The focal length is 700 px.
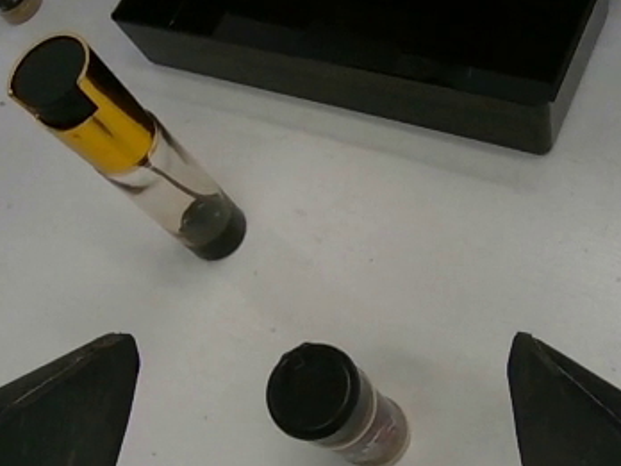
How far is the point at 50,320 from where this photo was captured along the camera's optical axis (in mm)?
484

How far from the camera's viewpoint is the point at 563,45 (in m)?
0.424

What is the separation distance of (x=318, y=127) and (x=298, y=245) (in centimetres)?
8.7

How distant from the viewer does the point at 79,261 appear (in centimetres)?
49.8

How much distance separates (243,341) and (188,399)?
0.157 feet

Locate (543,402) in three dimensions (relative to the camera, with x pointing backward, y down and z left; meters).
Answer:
(-0.123, 0.031, -0.042)

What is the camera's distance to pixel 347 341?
403 millimetres

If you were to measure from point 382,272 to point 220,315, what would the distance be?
4.18 inches

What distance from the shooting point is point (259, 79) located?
1.617 feet

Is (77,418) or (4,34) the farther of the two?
(4,34)

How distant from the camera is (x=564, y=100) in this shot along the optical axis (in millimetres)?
397

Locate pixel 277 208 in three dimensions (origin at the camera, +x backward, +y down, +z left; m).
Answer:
(-0.460, -0.016, 0.021)

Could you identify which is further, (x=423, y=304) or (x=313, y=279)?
(x=313, y=279)

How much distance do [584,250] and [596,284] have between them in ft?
0.069

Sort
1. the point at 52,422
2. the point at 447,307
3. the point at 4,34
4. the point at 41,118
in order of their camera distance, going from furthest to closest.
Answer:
the point at 4,34 > the point at 447,307 > the point at 41,118 > the point at 52,422

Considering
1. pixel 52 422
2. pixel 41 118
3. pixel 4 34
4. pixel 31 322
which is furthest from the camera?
pixel 4 34

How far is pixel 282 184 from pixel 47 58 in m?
0.178

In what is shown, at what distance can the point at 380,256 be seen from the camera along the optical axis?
419 mm

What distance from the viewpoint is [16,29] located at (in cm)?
63.6

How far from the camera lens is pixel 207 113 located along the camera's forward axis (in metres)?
0.516

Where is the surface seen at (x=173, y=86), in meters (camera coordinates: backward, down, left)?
(-0.539, -0.109, 0.102)

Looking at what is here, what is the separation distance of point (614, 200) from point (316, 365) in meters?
0.206

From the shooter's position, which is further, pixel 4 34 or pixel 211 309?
pixel 4 34
